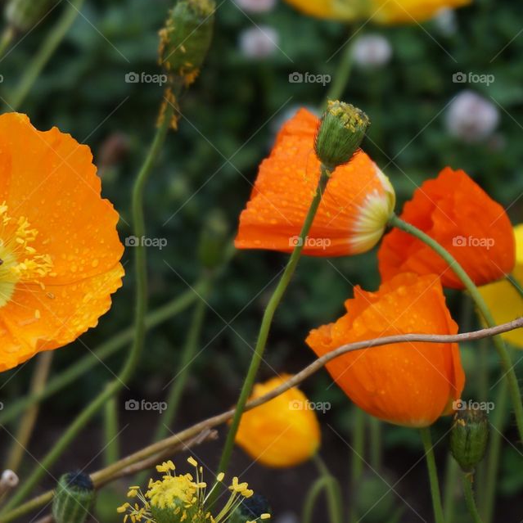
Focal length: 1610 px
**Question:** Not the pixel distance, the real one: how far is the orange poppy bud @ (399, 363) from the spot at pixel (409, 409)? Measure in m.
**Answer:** Approx. 0.012m.

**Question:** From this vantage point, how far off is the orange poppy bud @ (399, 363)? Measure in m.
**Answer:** Approx. 0.411m.

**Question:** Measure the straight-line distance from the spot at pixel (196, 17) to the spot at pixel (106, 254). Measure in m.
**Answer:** Approx. 0.078m.

